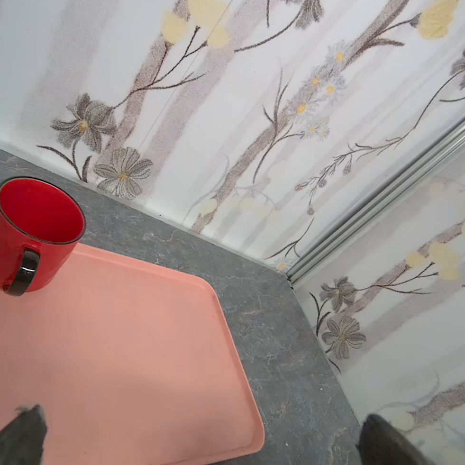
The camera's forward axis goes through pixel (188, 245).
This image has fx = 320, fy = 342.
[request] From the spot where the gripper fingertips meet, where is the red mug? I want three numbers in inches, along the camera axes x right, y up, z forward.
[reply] (-7.6, 3.2, 10.6)
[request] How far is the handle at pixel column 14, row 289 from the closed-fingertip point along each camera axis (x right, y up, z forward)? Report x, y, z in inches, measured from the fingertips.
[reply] (-6.6, 0.5, 7.6)
